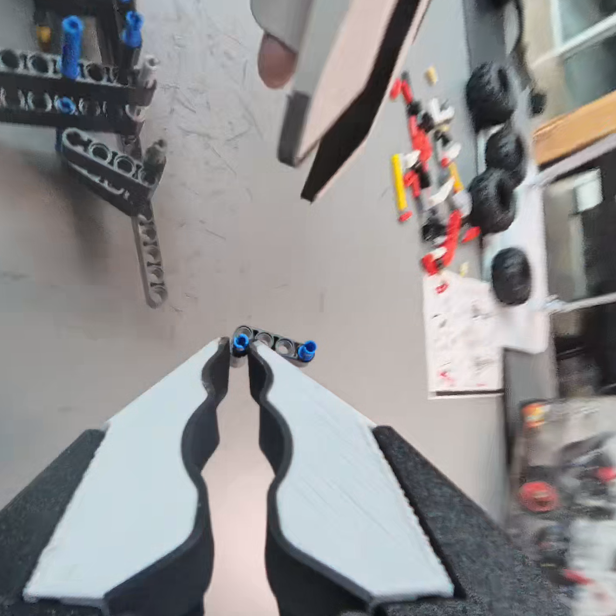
**Give the depth of the instruction sheet at (459, 340) relative to the camera. I need it in inches. Return JSON.**
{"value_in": 15.9}

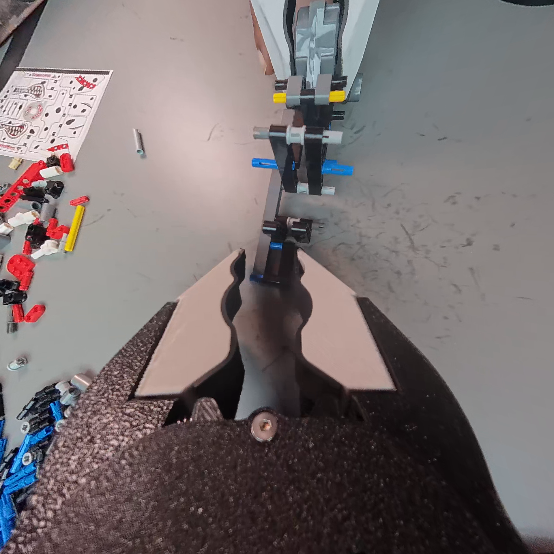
**Give the depth of the sticker sheet at (45, 110) relative to the camera. I need it in inches. Return JSON.**
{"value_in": 9.2}

